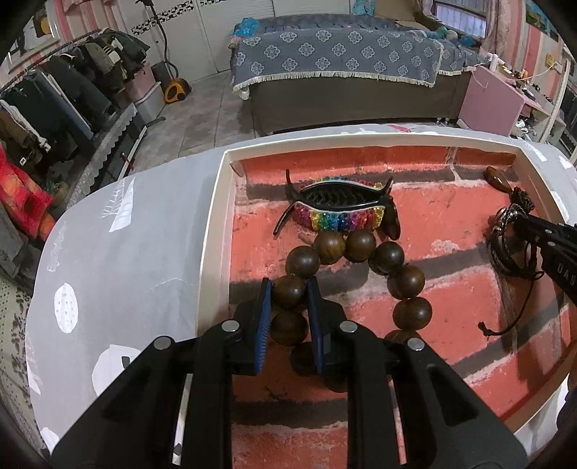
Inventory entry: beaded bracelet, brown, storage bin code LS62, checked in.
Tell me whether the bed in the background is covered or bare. The bed is covered with a patterned spread.
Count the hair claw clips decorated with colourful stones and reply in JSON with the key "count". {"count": 1}
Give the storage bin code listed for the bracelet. LS62
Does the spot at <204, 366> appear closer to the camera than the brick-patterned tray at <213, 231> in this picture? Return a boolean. true
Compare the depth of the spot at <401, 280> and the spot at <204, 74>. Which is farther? the spot at <204, 74>
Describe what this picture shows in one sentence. A black gripper reaches over a bracelet of brown beads in a brick-patterned tray that also holds a jewelled hair clip and a black cord, with a bedroom in the background.
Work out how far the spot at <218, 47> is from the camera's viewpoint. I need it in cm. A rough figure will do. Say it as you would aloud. two hundred thirteen centimetres
